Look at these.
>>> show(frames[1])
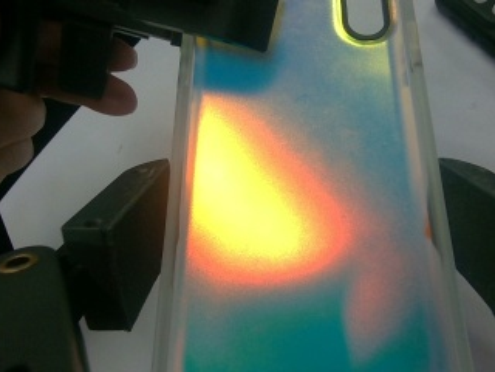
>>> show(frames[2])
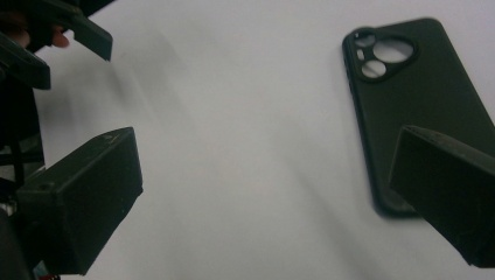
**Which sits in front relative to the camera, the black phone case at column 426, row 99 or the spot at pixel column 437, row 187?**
The spot at pixel column 437, row 187

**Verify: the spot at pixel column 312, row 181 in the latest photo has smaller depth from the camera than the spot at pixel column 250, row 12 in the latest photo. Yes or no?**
Yes

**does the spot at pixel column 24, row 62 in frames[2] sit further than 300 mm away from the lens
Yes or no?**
No

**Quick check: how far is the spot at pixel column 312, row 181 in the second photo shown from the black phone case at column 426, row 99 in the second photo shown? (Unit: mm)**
99 mm

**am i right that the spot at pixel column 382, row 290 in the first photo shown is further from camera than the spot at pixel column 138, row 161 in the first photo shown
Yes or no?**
No

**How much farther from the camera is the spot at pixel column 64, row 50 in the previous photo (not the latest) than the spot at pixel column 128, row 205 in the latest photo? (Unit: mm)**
73 mm

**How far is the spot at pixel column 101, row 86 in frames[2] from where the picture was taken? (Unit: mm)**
312 mm

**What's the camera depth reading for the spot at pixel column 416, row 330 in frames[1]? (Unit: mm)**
72 mm

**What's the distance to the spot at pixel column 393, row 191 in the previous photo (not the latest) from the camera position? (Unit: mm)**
82 mm

